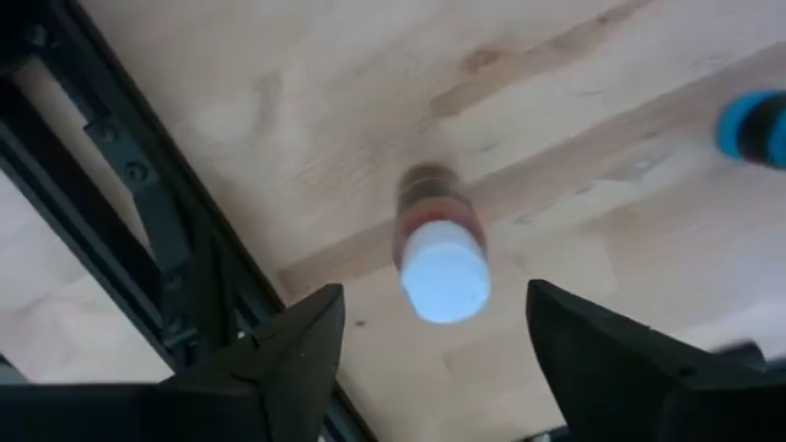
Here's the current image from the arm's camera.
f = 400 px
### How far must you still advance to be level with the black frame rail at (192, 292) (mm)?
~55 millimetres

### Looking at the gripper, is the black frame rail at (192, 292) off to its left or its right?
left

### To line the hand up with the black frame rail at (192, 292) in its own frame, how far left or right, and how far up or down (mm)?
left 99 millimetres / down 31 millimetres

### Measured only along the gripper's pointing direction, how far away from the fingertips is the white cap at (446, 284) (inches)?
~0.4 inches

